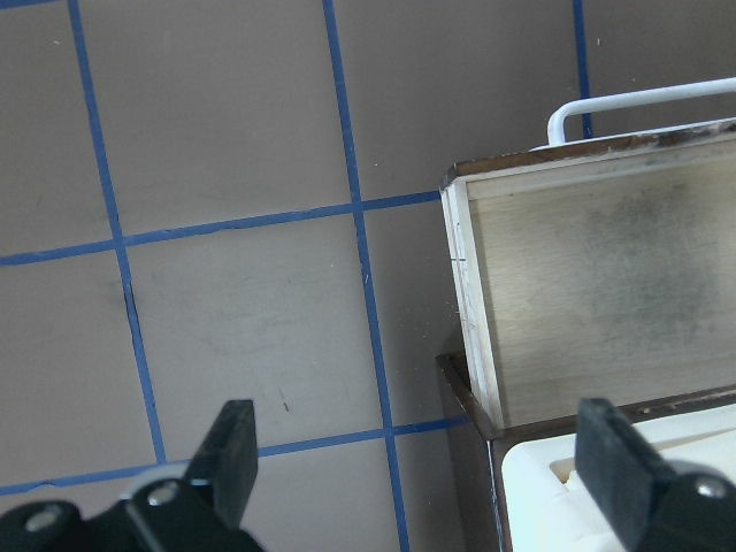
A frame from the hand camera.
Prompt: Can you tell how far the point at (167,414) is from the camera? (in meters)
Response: 0.553 meters.

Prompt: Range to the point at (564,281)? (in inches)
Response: 16.9 inches.

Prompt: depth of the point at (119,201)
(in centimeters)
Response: 52.9 centimeters.

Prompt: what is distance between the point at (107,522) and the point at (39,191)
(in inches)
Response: 20.7 inches.

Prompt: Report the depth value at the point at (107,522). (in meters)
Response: 0.098 meters.

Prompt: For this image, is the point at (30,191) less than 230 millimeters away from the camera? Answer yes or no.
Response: No.

